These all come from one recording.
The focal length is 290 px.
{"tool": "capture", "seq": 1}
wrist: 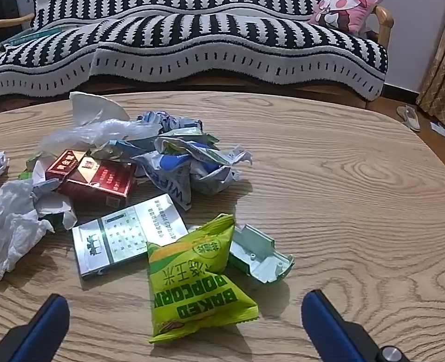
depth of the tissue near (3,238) Roughly 20 cm.
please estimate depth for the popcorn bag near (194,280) Roughly 17 cm.
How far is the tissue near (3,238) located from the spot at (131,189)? Roughly 15 cm.
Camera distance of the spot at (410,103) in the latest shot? Roughly 182 cm.
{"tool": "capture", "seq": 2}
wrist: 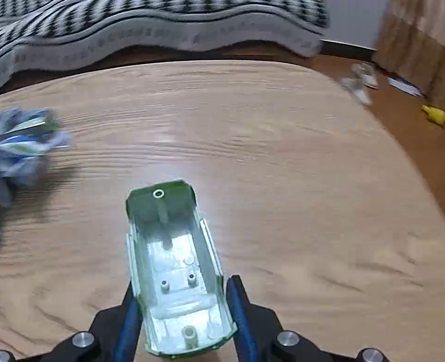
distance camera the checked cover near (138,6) Roughly 76 cm.
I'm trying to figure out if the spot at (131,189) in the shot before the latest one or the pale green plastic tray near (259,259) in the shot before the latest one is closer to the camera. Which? The pale green plastic tray near (259,259) in the shot before the latest one.
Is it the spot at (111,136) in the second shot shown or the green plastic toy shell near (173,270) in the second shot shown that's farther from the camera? The spot at (111,136) in the second shot shown.
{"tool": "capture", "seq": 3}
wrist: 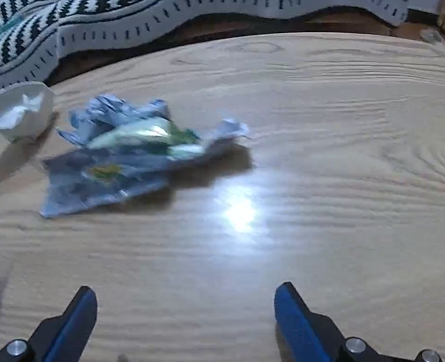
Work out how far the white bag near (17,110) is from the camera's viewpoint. Roughly 22 cm.
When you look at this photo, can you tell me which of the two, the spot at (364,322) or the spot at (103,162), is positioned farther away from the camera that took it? The spot at (103,162).
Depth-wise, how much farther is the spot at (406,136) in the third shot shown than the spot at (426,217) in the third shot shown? Roughly 4 cm.
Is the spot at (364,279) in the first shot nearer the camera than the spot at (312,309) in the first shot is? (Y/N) N.
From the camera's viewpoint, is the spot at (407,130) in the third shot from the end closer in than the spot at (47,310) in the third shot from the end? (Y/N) N.
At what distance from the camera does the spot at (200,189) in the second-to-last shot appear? Roughly 25 cm.
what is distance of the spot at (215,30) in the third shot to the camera Roughly 73 cm.
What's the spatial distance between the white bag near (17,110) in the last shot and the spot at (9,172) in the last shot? Roughly 7 cm.
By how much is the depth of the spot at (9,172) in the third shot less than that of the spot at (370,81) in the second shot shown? 125 cm.
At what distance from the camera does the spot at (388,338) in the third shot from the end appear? Roughly 19 cm.
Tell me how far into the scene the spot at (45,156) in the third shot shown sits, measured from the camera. Roughly 24 cm.
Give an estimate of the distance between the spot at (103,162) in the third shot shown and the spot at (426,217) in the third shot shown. Roughly 22 cm.
